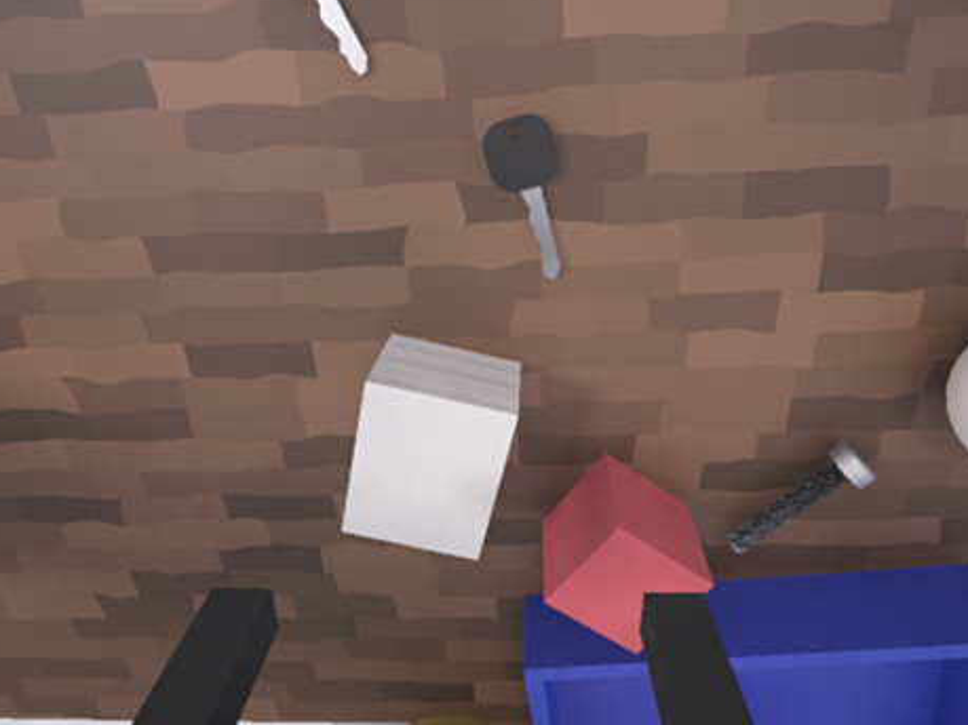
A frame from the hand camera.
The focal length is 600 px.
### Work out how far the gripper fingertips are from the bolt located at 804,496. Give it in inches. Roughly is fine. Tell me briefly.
About 5 in from the bolt located at 804,496.

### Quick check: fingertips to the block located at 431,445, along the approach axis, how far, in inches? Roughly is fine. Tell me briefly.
About 2 in, forward only.

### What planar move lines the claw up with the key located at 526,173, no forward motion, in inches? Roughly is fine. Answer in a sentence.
It needs 1 in right and 3 in up.

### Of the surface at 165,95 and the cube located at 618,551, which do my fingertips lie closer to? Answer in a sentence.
The cube located at 618,551, it's closer.

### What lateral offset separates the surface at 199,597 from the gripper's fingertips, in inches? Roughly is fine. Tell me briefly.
Estimate: 5 in left.

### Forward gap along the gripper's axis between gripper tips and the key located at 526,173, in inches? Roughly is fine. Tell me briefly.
Still 3 in.

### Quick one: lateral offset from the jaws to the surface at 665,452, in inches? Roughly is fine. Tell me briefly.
Something like 3 in right.

